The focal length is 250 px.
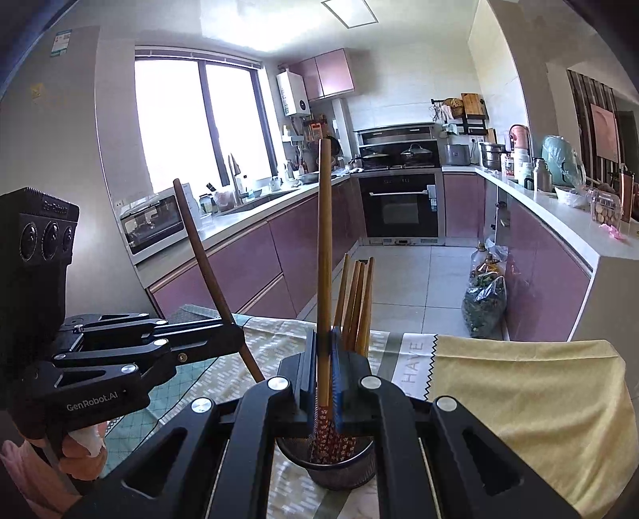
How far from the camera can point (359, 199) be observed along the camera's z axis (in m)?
2.363

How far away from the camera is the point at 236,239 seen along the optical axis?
106.1cm

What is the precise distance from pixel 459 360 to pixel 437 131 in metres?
2.671

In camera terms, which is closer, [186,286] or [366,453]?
[366,453]

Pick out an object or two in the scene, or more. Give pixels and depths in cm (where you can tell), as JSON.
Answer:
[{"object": "bright window", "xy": [176, 120]}, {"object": "built-in black oven", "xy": [403, 208], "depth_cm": 223.9}, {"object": "lighter wooden chopstick", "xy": [324, 260]}]

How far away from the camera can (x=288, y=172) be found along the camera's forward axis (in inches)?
89.68

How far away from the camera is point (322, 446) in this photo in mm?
173

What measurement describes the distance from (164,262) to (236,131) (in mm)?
1681

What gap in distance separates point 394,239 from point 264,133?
5.707 feet

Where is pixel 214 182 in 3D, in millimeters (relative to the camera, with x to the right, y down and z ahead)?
(-826, -728, 1680)

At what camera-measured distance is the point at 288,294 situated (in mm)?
1464

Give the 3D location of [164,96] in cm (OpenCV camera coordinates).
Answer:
(-110.2, -126.6, 110.1)

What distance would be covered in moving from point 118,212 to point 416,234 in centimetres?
239.2

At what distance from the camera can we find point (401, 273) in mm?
1961

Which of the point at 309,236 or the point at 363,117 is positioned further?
the point at 363,117

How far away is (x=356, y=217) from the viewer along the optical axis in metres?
2.460

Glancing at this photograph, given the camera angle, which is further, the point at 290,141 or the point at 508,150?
the point at 290,141

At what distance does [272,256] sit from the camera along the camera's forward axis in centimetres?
130.3
